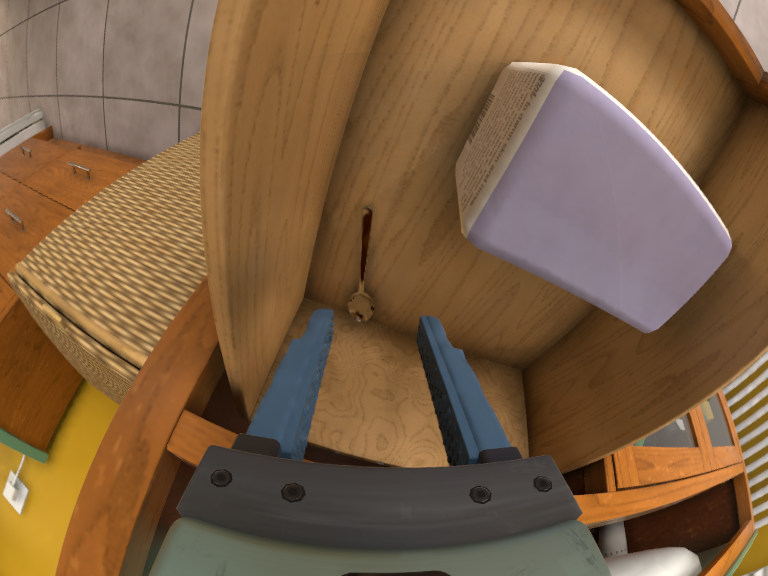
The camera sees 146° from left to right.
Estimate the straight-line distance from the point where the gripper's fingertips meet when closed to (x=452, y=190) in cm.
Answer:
12.8

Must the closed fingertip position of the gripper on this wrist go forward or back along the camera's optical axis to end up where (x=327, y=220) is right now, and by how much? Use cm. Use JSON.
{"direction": "forward", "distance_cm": 9.6}

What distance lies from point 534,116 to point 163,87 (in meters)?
0.925

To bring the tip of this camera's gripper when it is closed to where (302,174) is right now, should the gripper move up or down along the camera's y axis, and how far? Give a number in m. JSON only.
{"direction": "up", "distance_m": 0.083}

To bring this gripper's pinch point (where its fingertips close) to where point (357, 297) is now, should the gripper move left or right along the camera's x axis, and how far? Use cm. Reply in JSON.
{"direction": "left", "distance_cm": 2.4}

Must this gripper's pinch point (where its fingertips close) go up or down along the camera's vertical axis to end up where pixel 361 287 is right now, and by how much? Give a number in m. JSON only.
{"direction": "up", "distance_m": 0.022}

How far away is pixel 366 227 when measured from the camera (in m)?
0.259

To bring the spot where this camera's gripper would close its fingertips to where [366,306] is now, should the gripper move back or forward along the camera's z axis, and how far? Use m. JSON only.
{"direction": "forward", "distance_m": 0.161}

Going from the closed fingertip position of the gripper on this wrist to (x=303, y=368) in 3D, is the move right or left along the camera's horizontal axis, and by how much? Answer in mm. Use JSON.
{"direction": "left", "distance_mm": 25}

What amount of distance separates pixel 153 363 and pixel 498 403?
343 millimetres

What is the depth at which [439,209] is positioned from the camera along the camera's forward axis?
238 millimetres

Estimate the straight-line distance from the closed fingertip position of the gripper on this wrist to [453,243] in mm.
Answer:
128

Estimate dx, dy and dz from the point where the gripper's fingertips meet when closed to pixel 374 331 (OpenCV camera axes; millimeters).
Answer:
(-6, 28, 171)

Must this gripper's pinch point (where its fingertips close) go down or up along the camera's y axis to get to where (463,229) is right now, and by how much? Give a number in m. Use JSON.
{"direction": "up", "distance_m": 0.050}

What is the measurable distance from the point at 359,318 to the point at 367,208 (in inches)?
5.35

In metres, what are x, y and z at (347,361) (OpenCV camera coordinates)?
(-0.037, 0.075, 0.300)

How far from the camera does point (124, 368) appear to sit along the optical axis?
0.228m

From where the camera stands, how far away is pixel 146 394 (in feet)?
0.436

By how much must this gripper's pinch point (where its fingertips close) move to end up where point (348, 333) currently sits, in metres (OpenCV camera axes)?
(-0.034, 0.028, 0.157)

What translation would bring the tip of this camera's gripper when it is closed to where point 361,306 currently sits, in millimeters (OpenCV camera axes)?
(-20, -1, 162)
